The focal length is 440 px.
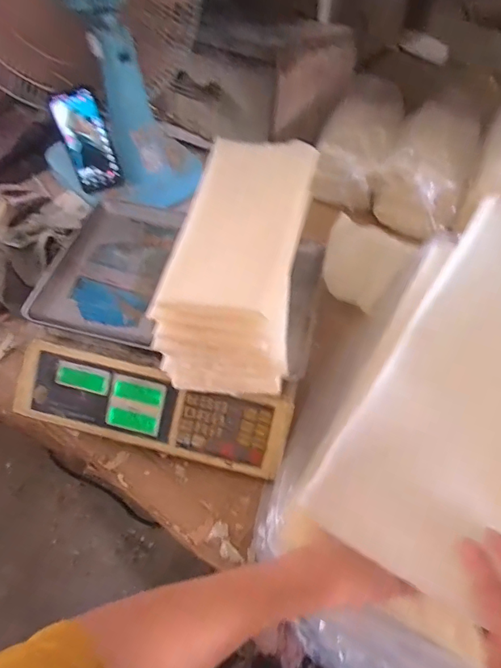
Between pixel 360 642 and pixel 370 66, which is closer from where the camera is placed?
pixel 360 642

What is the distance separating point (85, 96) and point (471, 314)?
0.664 meters

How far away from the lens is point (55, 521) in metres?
0.950

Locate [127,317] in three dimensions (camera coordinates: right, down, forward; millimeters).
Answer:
(-148, -19, 541)

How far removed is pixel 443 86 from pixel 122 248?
1.058 m

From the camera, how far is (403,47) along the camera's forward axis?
3.927ft

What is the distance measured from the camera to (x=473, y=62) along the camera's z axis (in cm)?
118.9

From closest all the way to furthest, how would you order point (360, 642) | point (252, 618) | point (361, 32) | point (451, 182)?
1. point (252, 618)
2. point (360, 642)
3. point (451, 182)
4. point (361, 32)

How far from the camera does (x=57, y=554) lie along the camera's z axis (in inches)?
36.12

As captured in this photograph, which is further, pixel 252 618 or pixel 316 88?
pixel 316 88

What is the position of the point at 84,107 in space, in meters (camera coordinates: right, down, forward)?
(-0.267, -0.363, 0.729)

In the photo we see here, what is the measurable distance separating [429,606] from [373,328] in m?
0.345

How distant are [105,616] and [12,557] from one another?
774 millimetres

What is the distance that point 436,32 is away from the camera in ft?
3.815

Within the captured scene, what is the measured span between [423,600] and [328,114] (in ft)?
2.703

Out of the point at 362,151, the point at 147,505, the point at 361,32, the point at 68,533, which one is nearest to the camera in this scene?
the point at 147,505

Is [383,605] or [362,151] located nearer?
[383,605]

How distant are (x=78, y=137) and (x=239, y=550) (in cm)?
67.8

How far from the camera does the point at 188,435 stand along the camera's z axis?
530mm

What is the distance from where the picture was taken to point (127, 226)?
2.089 feet

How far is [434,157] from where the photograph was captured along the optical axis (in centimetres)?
75.1

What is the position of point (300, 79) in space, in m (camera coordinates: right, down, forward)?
(0.091, -0.459, 0.815)

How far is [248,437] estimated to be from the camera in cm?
52.1
